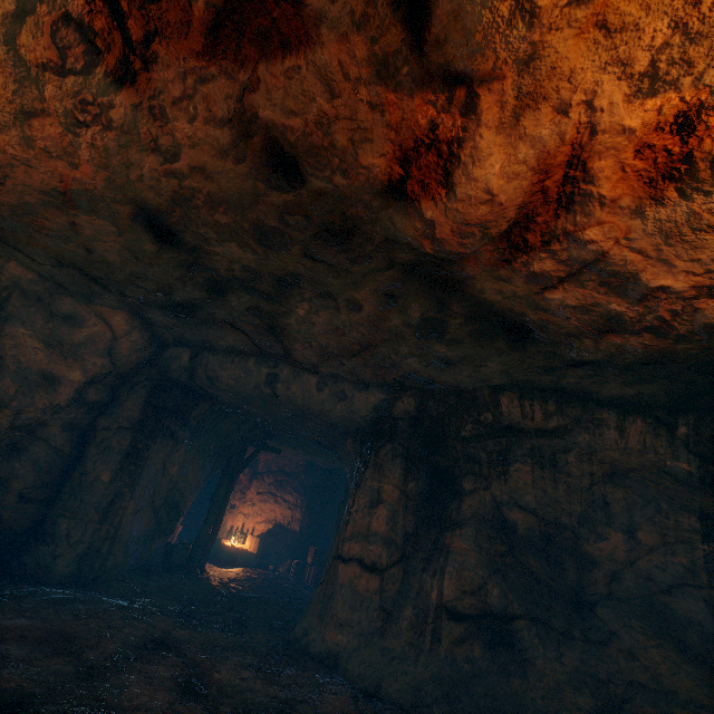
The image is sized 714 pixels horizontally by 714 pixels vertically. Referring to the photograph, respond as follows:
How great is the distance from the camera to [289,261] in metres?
4.70

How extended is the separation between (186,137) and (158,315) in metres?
4.80

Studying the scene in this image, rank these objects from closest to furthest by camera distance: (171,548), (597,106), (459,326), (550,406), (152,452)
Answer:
(597,106) < (459,326) < (550,406) < (152,452) < (171,548)

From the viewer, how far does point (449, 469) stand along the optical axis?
25.7 feet

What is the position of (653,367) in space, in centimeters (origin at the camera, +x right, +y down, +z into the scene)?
(411, 15, 496)

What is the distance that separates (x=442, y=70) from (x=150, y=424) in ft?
29.9

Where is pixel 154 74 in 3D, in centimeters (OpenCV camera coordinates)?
(-169, -236, 298)

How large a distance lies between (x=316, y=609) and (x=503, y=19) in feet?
27.7

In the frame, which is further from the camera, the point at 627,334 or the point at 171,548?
the point at 171,548

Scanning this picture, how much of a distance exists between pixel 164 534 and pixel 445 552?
26.9 feet

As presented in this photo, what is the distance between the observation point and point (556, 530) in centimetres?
709

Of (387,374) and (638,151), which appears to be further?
(387,374)

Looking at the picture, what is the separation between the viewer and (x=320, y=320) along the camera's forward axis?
627 cm

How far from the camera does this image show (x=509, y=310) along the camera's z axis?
4516mm

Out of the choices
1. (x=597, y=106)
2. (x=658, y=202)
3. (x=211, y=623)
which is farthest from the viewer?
(x=211, y=623)

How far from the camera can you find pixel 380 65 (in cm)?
233

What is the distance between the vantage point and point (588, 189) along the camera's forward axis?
2912 millimetres

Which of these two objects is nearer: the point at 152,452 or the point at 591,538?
the point at 591,538

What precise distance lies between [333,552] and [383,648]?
1.83 m

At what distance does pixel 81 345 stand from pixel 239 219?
5.49m

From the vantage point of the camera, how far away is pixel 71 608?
5434mm

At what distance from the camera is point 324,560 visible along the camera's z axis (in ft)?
45.7

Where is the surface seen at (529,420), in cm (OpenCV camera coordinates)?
(309, 113, 641)
